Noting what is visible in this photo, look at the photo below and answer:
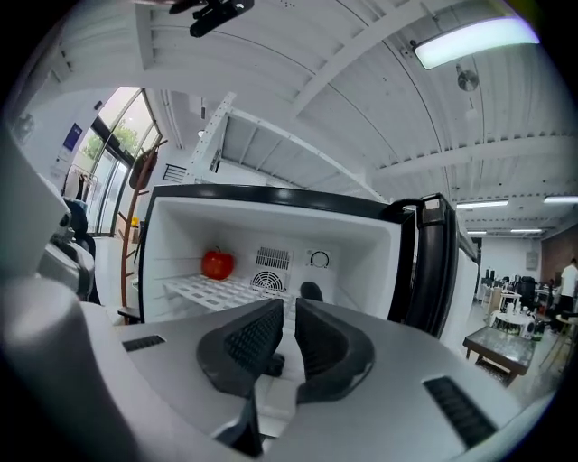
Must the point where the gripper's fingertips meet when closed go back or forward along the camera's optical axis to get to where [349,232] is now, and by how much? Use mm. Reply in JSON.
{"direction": "forward", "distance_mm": 62}

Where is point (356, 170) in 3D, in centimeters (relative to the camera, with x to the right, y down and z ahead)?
(111.7, -101.1, 207.0)

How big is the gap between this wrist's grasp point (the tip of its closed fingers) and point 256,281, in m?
0.260

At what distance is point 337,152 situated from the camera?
181.7cm

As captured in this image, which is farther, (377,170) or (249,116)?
(377,170)

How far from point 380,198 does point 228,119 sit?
153.4 cm

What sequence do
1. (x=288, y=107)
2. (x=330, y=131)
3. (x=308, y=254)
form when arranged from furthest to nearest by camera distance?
1. (x=330, y=131)
2. (x=288, y=107)
3. (x=308, y=254)

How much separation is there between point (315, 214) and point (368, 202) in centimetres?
6.2

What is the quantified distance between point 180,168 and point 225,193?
7286mm

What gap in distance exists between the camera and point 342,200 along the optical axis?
14.3cm

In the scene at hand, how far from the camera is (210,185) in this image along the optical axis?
16.8 cm

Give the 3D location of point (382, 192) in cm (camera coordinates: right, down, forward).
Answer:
(221.2, -91.4, 285.1)

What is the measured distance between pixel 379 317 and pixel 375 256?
0.074 m

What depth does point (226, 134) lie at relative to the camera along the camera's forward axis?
0.775 meters

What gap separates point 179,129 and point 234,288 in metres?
6.844

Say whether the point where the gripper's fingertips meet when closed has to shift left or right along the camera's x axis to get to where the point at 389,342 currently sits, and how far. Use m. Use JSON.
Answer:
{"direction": "right", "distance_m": 0.051}

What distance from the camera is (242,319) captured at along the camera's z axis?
68mm

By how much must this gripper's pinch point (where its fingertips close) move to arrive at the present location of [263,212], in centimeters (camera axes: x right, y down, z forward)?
(-2.5, -7.5, 5.5)

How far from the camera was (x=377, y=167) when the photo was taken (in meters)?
2.181

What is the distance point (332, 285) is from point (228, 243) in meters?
0.308

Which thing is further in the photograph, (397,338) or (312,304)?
(312,304)

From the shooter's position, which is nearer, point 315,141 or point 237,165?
point 237,165

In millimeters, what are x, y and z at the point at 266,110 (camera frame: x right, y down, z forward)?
(-275, -1426, 1298)

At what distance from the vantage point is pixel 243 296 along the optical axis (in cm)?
25.4

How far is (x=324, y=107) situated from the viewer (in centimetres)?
131.0

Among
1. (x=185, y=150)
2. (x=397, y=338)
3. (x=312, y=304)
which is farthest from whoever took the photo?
(x=185, y=150)

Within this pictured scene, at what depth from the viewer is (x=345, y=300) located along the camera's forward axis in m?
0.231
